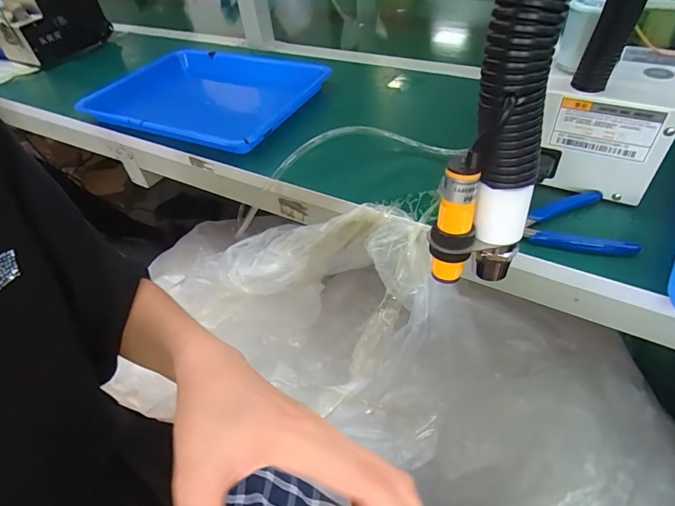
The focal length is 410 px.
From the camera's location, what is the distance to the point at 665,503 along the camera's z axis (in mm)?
597

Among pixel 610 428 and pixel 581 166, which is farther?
pixel 610 428

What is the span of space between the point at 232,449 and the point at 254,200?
1.319 feet

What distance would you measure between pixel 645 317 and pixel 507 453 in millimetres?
299

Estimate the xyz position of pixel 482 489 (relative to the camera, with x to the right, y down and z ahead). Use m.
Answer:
(0.197, 0.323, 0.566)

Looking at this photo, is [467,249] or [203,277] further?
[203,277]

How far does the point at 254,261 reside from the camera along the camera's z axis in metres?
0.505

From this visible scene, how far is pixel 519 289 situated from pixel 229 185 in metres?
0.378

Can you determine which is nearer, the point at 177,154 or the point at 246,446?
the point at 246,446

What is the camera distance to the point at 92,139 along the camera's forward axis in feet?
2.189

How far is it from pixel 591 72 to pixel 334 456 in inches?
14.90

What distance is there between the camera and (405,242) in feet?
1.411

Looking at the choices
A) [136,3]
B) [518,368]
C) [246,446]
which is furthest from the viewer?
[136,3]

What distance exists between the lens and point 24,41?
32.04 inches

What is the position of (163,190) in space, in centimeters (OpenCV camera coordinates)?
(-59.5, -21.4, 142.1)

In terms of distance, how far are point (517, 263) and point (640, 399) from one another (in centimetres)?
45.0

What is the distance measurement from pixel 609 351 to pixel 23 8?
48.28 inches

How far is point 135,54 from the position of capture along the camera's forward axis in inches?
37.65

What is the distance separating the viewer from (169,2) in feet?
4.717

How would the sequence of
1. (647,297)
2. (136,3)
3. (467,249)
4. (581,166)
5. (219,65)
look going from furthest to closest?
(136,3) > (219,65) > (581,166) > (647,297) > (467,249)

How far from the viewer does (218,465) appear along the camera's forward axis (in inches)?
7.17

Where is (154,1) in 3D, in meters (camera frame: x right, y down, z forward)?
(-0.640, -0.878, 1.448)

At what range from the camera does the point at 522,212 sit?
20.7 cm
